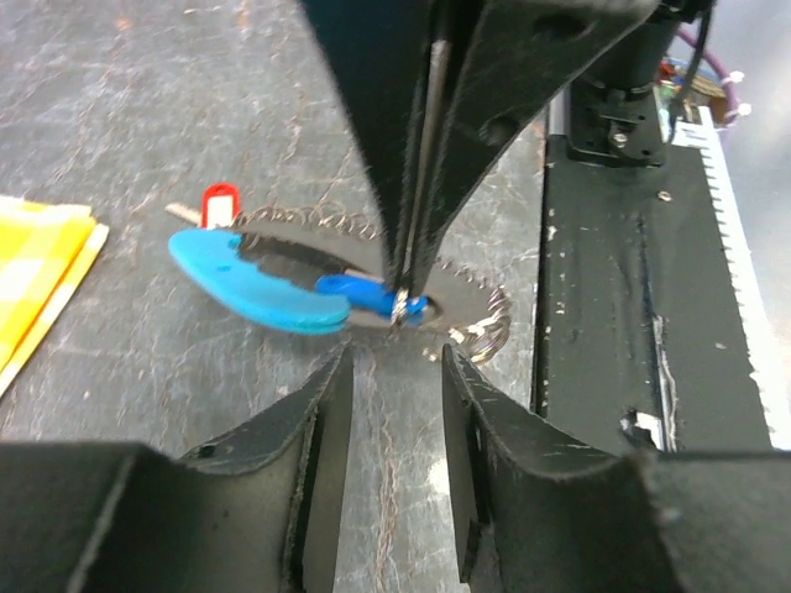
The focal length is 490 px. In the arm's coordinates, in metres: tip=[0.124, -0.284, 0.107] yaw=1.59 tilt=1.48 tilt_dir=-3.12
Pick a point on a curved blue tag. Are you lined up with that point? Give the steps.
Curved blue tag: at (270, 302)
Spot straight below the gripper: (395, 453)
Gap right in the image ≈ -0.044 m
Gap up in the image ≈ 0.022 m
Image right, in the arm's axes = (cos(yaw), sin(yaw)) = (cos(1.59), sin(1.59)) = (-0.019, 1.000)
Image up, in the arm's axes = (-sin(yaw), cos(yaw)) = (-1.000, -0.019)
Move = gap right × image right + gap up × image up = -0.044 × (-0.019, 1.000) + 0.022 × (-1.000, -0.019) = (-0.021, -0.044) m
Target = tip + move = (0.124, -0.284) + (-0.021, -0.044) = (0.103, -0.328) m
Length of the move = √((-0.021)² + (-0.044)²) = 0.049 m
Lined up (within 0.02 m)? 0.049 ≥ 0.02, so no
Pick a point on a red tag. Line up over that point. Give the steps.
Red tag: at (220, 209)
Spot straight below the gripper: (395, 453)
Gap right in the image ≈ -0.110 m
Gap up in the image ≈ 0.146 m
Image right, in the arm's axes = (cos(yaw), sin(yaw)) = (cos(1.59), sin(1.59)) = (-0.019, 1.000)
Image up, in the arm's axes = (-sin(yaw), cos(yaw)) = (-1.000, -0.019)
Move = gap right × image right + gap up × image up = -0.110 × (-0.019, 1.000) + 0.146 × (-1.000, -0.019) = (-0.144, -0.113) m
Target = tip + move = (0.124, -0.284) + (-0.144, -0.113) = (-0.020, -0.397) m
Length of the move = √((-0.144)² + (-0.113)²) = 0.183 m
Lined up already (within 0.02 m)? 0.183 ≥ 0.02, so no
